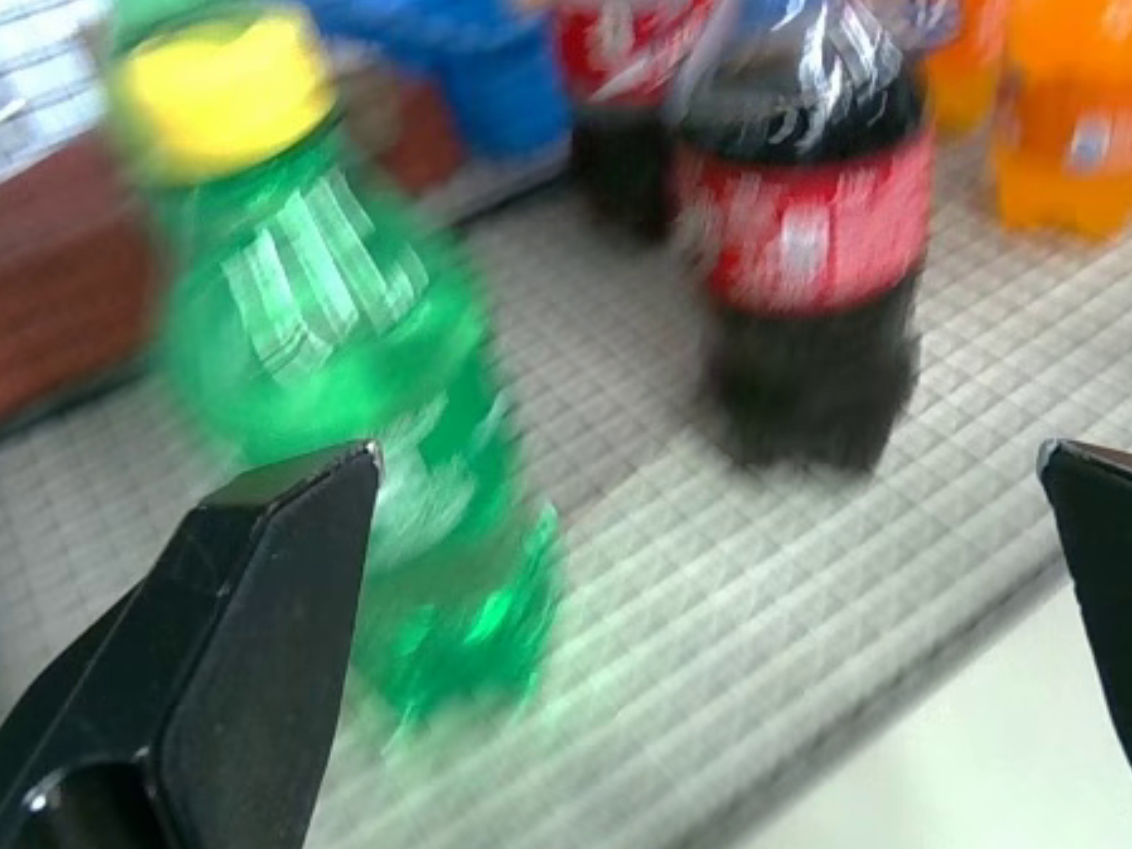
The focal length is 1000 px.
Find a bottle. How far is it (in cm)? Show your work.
Location: (802, 132)
Edge pixels: (679, 152), (931, 152)
Apparent size = 931 − 679 = 252 px
Real size ≈ 6.0 cm
Depth = focal length × real size ÷ apparent size = 1000 × 6.0 ÷ 252 = 23.8 cm
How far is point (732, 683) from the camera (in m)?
0.247
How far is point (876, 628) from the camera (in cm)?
25.4
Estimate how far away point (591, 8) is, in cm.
31.9
